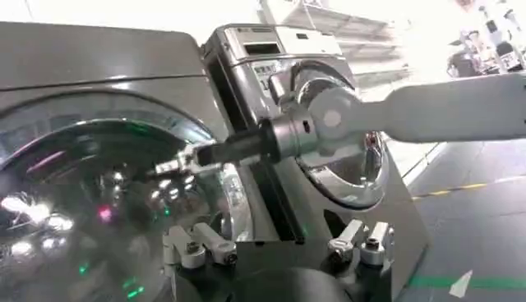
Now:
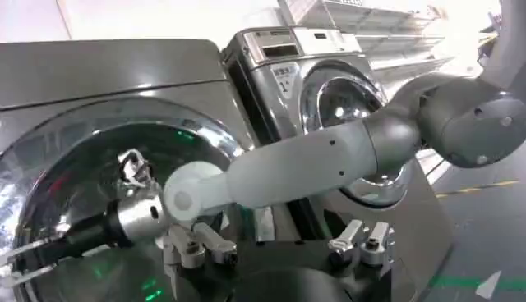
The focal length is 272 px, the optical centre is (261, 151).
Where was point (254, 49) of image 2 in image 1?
[235, 45]
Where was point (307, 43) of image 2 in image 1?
[289, 42]
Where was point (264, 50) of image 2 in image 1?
[245, 47]
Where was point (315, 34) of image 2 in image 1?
[297, 34]
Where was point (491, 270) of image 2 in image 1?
[464, 268]
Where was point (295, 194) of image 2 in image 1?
moved
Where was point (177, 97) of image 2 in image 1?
[153, 91]
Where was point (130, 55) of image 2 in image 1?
[100, 43]
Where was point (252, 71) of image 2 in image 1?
[233, 68]
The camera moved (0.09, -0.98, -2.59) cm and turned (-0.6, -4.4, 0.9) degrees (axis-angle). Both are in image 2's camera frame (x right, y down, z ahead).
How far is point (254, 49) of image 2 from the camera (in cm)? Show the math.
In image 1: (235, 45)
Lens distortion: small
Without the rotation = (235, 45) rotated by (0.6, 4.4, -0.9) degrees = (254, 42)
Disparity in y = 42 - 49 = -7 px, too small to triangulate
Depth ≈ 89.1 cm
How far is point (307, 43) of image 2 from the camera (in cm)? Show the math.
In image 1: (289, 42)
Lens distortion: small
Without the rotation = (289, 42) rotated by (0.6, 4.4, -0.9) degrees = (309, 37)
Disparity in y = 37 - 43 = -6 px, too small to triangulate
Depth ≈ 112.3 cm
